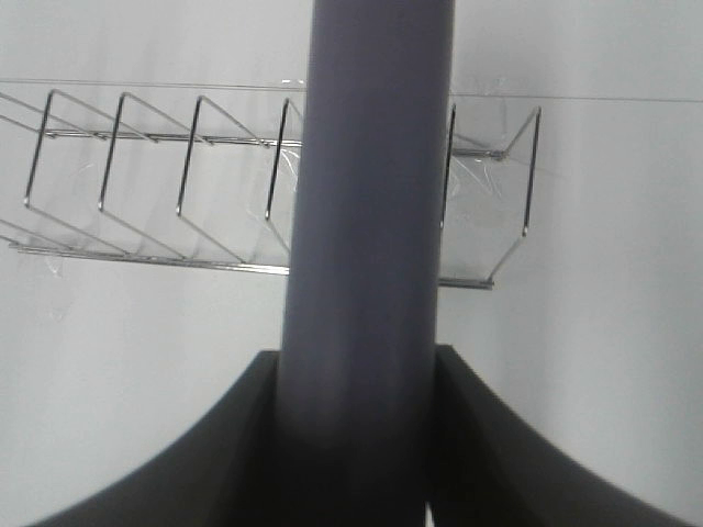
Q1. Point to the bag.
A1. bag not found

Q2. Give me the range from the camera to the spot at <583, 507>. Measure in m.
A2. 0.064

